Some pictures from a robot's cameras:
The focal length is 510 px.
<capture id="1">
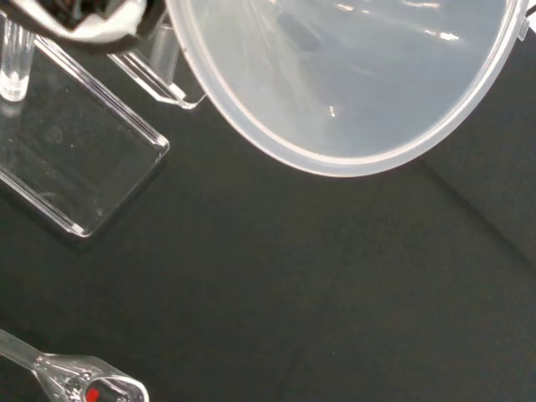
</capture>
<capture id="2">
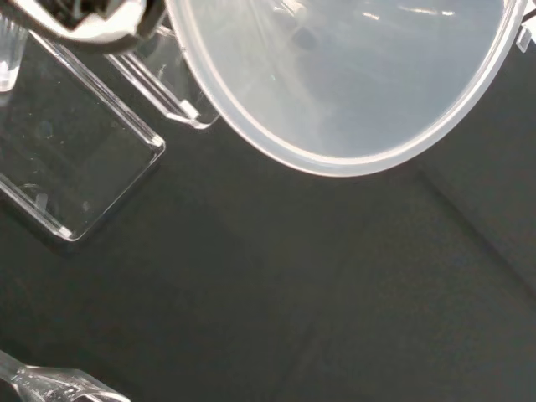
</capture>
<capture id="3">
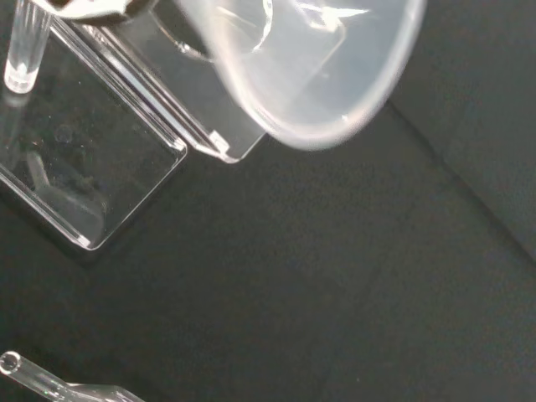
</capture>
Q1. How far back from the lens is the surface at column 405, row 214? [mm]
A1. About 457 millimeters.

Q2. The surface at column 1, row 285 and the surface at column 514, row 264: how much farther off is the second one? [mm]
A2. My estimate is 235 millimeters.

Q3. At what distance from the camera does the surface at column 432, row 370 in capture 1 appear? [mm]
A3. I'd estimate 455 millimeters.

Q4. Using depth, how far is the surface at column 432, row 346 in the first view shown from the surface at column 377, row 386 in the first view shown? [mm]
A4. Roughly 74 millimeters.

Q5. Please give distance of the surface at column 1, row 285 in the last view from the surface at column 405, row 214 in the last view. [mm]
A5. The distance is about 321 millimeters.

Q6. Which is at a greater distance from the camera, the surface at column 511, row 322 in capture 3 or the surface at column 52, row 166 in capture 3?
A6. The surface at column 511, row 322 in capture 3 is the more distant one.

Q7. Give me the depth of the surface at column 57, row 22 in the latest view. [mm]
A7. I'd estimate 327 millimeters.

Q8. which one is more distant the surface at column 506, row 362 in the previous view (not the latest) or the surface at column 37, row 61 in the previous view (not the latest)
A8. The surface at column 506, row 362 in the previous view (not the latest), it's more distant.

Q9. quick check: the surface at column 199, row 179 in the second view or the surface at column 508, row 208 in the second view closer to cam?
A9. The closer one is the surface at column 199, row 179 in the second view.

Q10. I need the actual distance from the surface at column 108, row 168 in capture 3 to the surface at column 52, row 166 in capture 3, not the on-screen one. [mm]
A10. It comes to 32 millimeters.

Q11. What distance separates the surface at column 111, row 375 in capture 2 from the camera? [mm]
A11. Maybe 318 millimeters.

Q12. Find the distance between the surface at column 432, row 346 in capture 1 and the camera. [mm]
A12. Close to 463 millimeters.

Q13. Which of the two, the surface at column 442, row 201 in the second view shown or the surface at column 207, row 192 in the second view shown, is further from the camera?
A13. The surface at column 442, row 201 in the second view shown, by depth.

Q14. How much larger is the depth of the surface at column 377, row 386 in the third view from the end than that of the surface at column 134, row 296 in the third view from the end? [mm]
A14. Roughly 76 millimeters.

